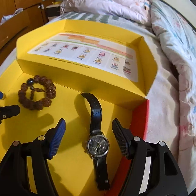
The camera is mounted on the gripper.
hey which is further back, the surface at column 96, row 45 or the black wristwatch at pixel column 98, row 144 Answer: the surface at column 96, row 45
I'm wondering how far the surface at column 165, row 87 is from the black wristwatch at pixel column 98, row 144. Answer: 25 centimeters
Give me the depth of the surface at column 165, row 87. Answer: 23 centimeters
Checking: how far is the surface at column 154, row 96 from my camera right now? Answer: 21 centimeters
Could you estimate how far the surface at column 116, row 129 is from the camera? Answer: 10 centimeters
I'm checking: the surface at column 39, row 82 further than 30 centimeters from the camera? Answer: nope
